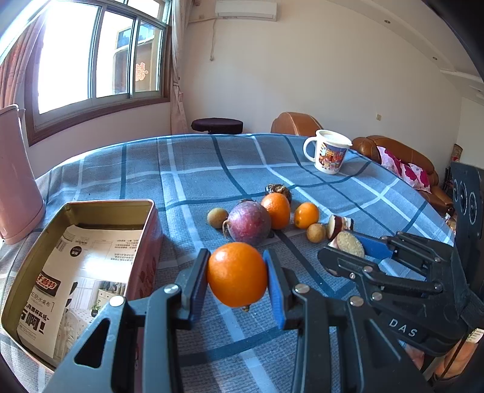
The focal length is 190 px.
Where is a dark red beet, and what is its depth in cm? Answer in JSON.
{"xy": [247, 224], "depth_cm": 19.0}
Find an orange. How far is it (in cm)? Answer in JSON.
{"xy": [236, 269], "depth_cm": 9.4}
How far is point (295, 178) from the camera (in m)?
0.390
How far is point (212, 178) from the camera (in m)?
0.347
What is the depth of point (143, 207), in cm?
19.6
